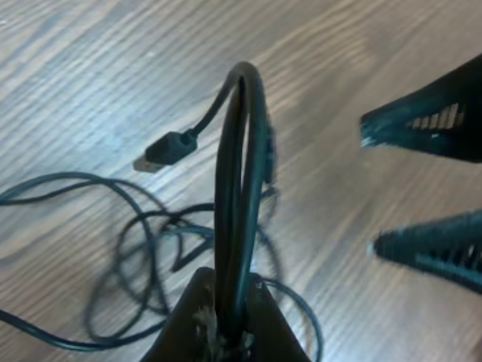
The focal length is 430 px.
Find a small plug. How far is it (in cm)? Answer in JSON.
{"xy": [174, 145], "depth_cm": 34.3}
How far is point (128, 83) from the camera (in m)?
0.34
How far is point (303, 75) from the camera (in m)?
0.40
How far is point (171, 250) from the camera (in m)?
0.34
